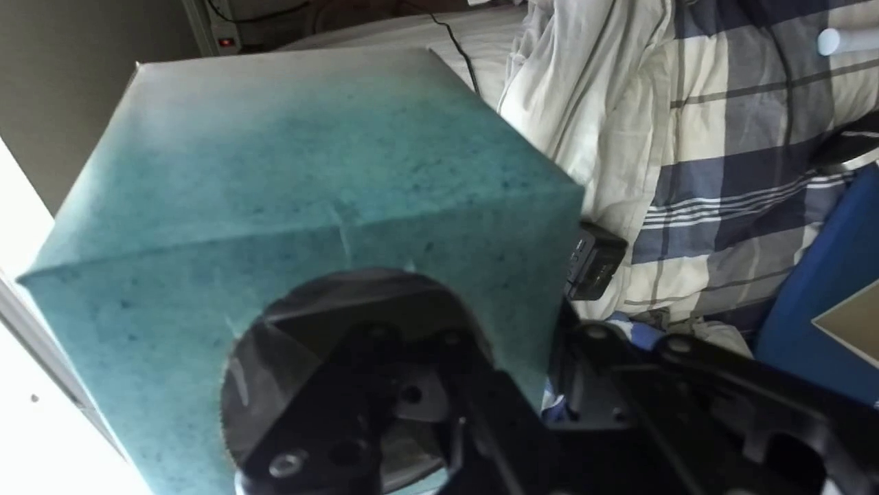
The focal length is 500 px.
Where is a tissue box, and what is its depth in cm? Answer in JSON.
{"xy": [297, 166], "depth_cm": 11.4}
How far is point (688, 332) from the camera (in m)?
0.81
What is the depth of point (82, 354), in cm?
9.7
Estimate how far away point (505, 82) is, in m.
0.61
